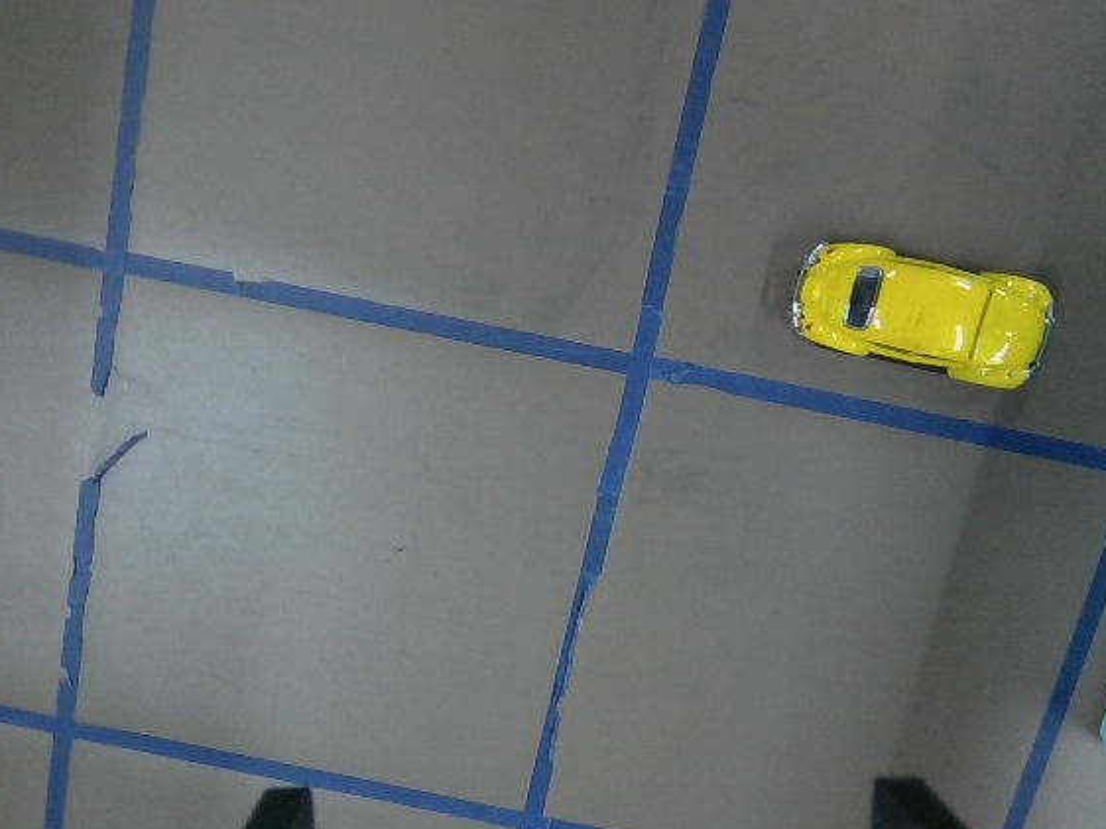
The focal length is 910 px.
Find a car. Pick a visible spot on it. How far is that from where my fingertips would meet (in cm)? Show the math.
Where the fingertips would meet: pixel (589, 808), depth ≈ 16.0 cm
Car: pixel (973, 325), depth ≈ 38.0 cm
Forward = object depth - fingertip depth = 38.0 - 16.0 = 22.0 cm
Right of the fingertips ≈ 17.5 cm
Down from the fingertips ≈ -11.9 cm
Distance = √(forward² + right² + down²) = √(22.0² + 17.5² + (-11.9)²) = 30.5 cm
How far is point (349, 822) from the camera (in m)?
0.478
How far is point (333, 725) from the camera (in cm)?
46.6
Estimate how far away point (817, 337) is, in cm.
40.2
